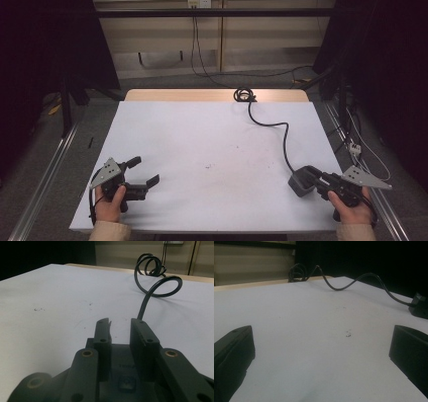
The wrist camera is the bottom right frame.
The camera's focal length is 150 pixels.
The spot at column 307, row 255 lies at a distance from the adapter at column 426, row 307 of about 1.10 m.
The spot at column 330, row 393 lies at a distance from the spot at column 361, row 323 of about 0.20 m.
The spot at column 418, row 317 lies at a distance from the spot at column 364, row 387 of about 0.33 m.
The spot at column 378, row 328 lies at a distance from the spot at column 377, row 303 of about 0.16 m.
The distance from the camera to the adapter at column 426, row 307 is 0.41 m.
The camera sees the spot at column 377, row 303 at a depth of 0.47 m.
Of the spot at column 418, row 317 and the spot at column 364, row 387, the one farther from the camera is the spot at column 418, row 317.
